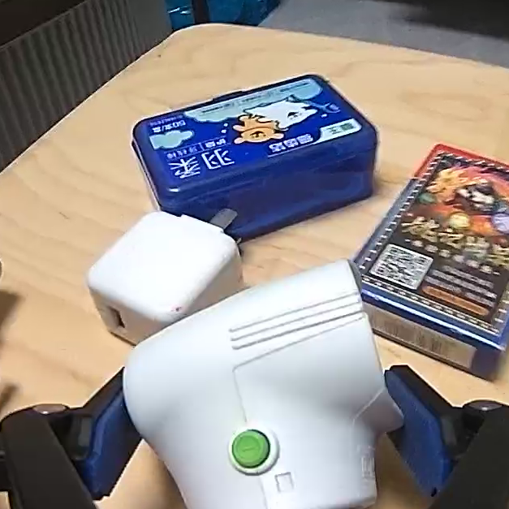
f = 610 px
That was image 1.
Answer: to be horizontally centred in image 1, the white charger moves right.
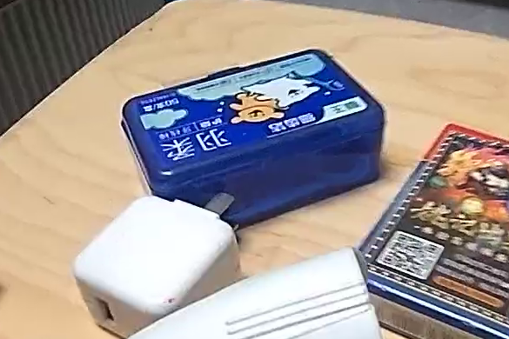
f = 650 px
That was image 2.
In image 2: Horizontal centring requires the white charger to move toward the right.
